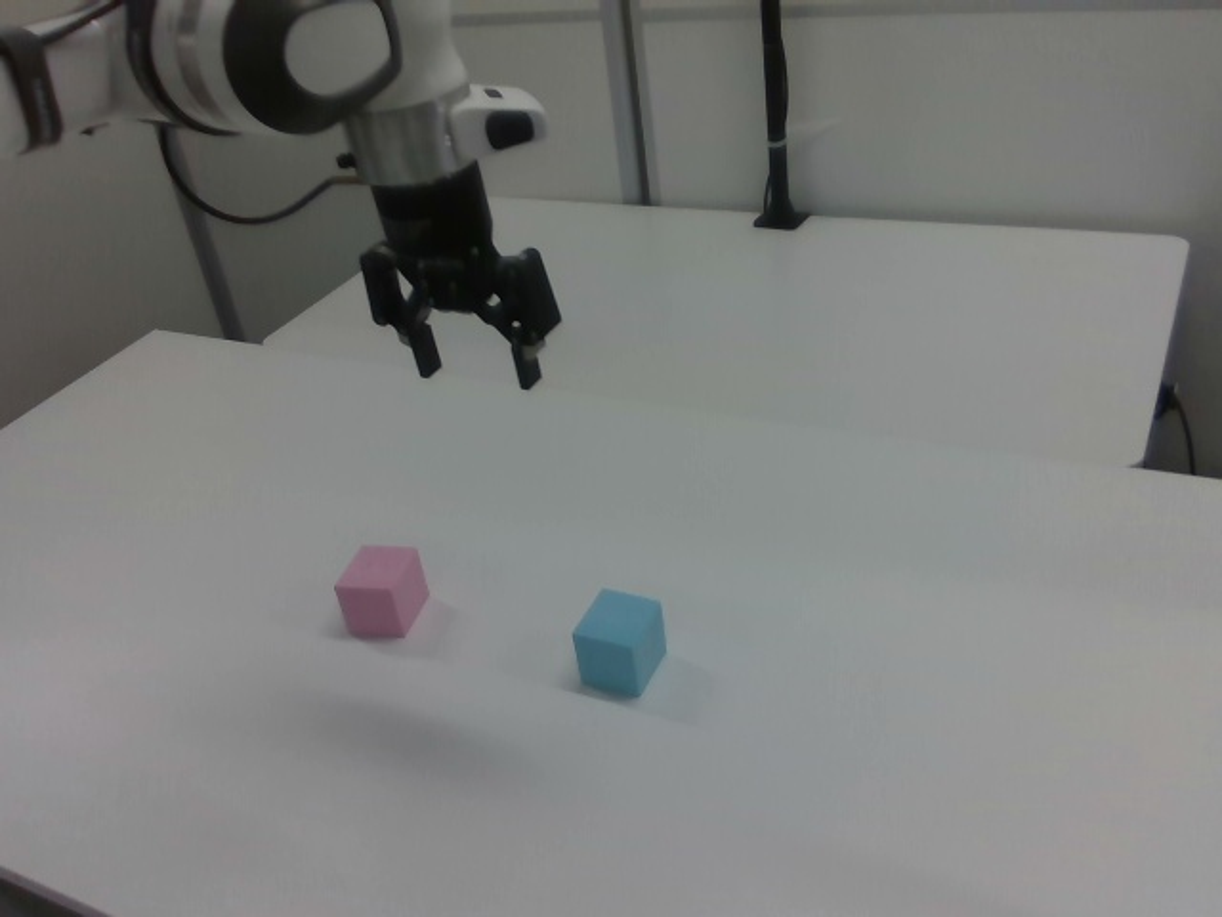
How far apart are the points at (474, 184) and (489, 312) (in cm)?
8.8
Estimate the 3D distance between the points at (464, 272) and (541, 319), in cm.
6.3
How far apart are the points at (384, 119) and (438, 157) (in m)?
0.041
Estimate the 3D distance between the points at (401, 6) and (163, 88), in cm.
14.8
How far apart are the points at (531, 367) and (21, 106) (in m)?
0.356
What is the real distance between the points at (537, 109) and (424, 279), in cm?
14.4
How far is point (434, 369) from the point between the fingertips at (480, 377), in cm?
4.3
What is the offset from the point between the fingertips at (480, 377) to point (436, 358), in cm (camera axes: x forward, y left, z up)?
2.0, 3.6, 1.6
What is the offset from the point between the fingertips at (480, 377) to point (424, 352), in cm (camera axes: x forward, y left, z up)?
0.7, 4.3, 1.9
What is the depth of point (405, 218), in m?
0.770
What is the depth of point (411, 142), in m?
0.733
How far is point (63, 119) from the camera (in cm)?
66.6
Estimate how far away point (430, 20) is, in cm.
70.9
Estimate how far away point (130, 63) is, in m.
0.686
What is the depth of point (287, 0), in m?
0.630
